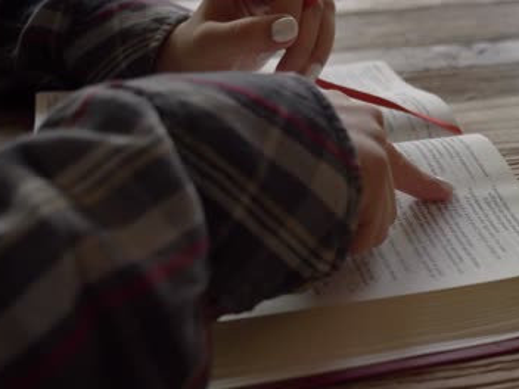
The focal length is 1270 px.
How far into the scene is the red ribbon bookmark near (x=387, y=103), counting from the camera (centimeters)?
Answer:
77.4 centimeters
